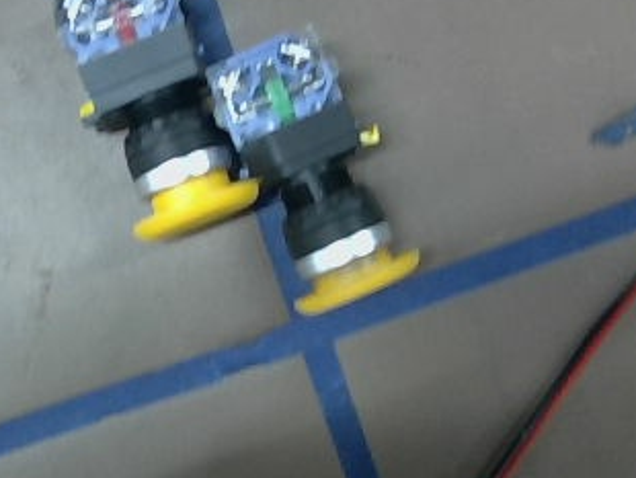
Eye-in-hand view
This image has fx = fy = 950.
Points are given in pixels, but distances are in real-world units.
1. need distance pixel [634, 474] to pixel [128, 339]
The direct distance between pixel [634, 474] and pixel [128, 339] works out to 163 mm.
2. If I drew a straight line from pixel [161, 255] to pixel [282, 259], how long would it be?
Pixel [282, 259] lies at a distance from pixel [161, 255] of about 38 mm.
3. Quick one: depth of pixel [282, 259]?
The z-distance from the camera to pixel [282, 259] is 298 mm.
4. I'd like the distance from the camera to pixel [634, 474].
In this image, the depth of pixel [634, 474] is roughly 307 mm.
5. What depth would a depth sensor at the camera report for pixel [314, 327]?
Pixel [314, 327] has a depth from the camera of 300 mm.
